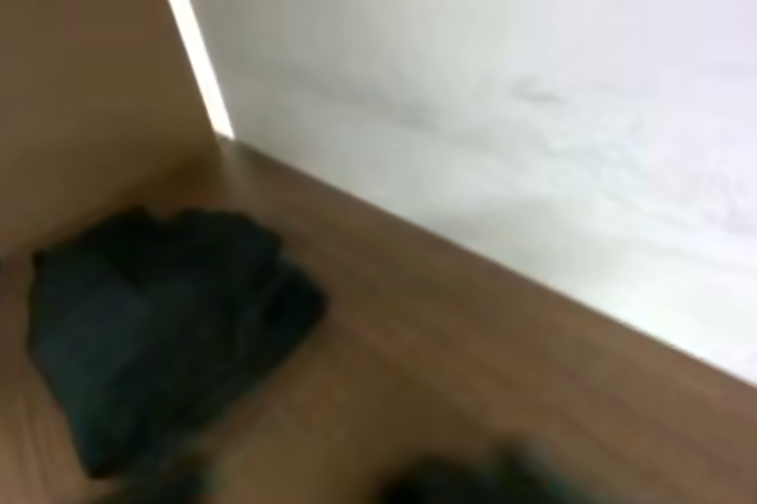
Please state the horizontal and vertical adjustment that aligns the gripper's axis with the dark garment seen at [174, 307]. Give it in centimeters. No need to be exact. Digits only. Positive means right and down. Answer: [-13, 11]
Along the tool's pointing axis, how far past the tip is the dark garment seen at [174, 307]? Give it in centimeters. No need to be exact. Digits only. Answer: 27
